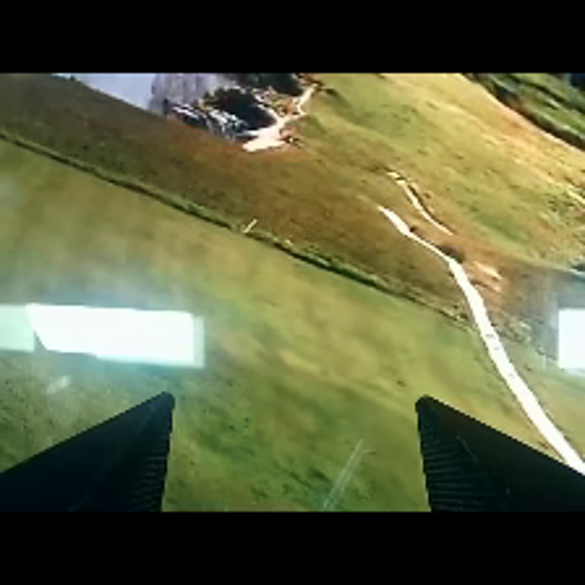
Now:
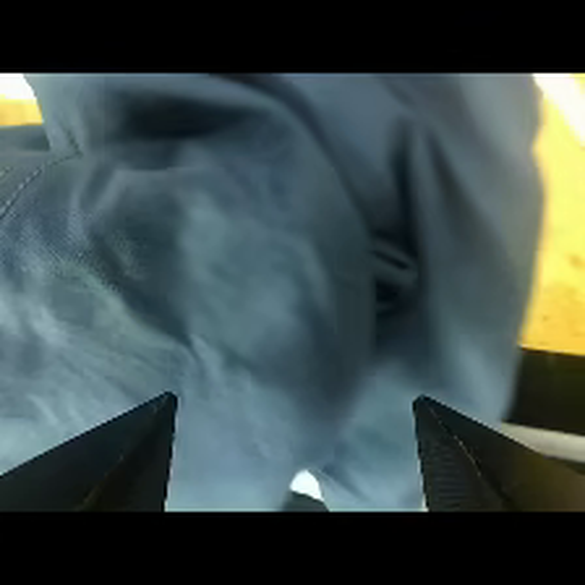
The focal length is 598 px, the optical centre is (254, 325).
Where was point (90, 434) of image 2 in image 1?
on the gripper
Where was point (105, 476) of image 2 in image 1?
on the gripper
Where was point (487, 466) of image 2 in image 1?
on the gripper
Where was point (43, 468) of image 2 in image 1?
on the gripper
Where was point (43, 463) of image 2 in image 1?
on the gripper
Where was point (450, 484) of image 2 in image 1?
on the gripper
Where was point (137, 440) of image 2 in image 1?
on the gripper
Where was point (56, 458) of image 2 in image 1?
on the gripper
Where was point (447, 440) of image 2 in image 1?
on the gripper
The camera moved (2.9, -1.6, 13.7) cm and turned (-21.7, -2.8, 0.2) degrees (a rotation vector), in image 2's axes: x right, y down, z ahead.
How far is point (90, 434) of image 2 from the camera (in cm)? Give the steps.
Match in image 1: it moves with the camera, so can't triangulate
Estimated depth ≈ 13.4 cm
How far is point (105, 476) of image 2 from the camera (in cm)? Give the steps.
Match in image 1: it moves with the camera, so can't triangulate
Estimated depth ≈ 12.1 cm
